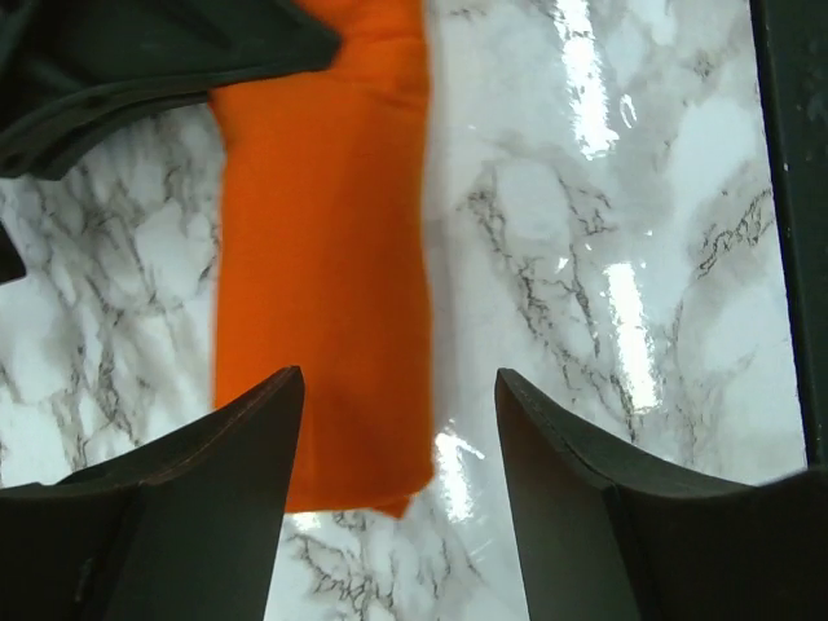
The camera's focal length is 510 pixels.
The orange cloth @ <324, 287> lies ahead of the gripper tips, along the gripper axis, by 5 cm.
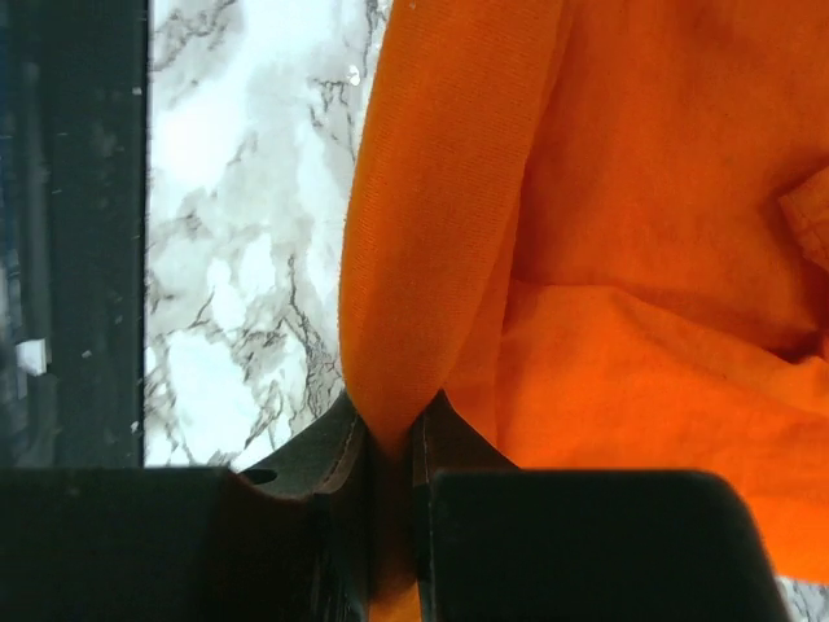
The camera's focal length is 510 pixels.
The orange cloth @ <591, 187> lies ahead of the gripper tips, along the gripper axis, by 4 cm.
